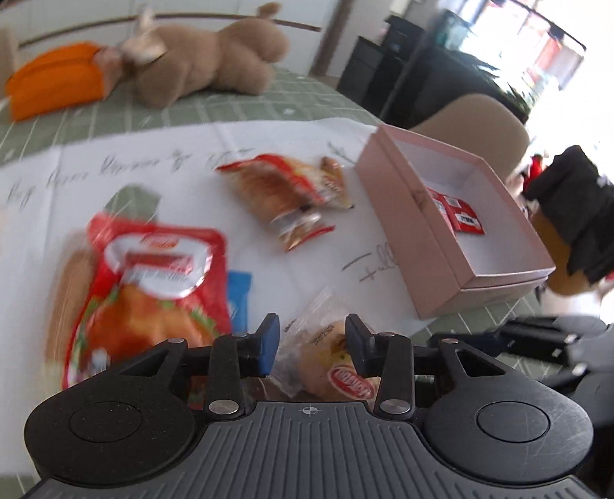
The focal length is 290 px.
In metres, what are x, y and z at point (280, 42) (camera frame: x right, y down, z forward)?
(-0.039, -0.298, 0.341)

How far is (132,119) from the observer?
27.1 centimetres

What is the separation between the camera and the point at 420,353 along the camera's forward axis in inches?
3.44

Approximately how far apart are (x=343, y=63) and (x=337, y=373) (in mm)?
3162

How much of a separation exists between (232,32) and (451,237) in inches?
14.82

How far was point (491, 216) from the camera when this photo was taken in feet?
1.142

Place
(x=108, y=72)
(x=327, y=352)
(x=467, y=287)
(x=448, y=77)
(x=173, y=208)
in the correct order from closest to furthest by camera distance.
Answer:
(x=327, y=352) < (x=467, y=287) < (x=173, y=208) < (x=108, y=72) < (x=448, y=77)

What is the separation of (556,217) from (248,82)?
157.3 centimetres

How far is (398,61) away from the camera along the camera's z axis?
69.44 inches

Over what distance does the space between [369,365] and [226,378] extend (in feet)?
0.169

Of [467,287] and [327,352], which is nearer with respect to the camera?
[327,352]

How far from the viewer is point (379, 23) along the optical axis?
213.2cm

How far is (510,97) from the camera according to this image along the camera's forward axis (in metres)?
1.345

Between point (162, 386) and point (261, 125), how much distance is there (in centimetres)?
32.7

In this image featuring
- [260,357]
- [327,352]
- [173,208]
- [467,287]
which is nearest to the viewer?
[260,357]

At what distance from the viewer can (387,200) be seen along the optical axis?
278 millimetres

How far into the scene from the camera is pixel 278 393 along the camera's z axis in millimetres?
151

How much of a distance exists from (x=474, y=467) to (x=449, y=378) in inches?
1.20

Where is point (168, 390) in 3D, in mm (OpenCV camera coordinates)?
(-35, 36, 61)

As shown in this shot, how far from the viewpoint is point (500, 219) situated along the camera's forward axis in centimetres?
33.5

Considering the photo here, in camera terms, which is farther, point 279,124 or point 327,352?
point 279,124

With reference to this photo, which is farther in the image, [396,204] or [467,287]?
[396,204]

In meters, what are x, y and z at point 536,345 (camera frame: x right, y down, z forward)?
(0.159, 0.066, 0.147)
